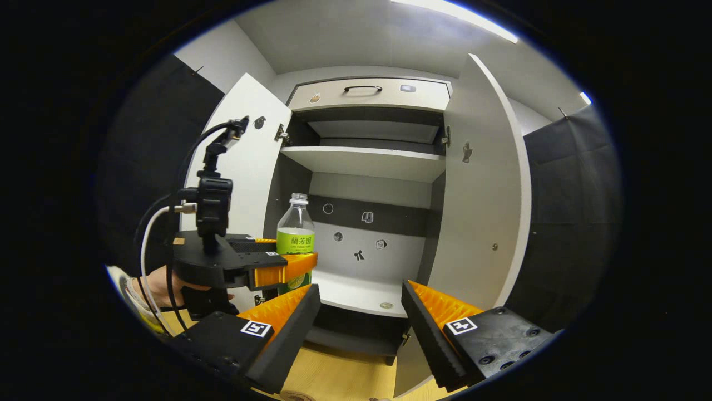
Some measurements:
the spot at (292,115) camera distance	49.7 centimeters
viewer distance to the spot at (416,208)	61.5 centimeters
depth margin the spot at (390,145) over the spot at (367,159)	21.2 centimeters
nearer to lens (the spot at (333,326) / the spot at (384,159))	the spot at (384,159)
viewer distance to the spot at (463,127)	25.9 centimeters
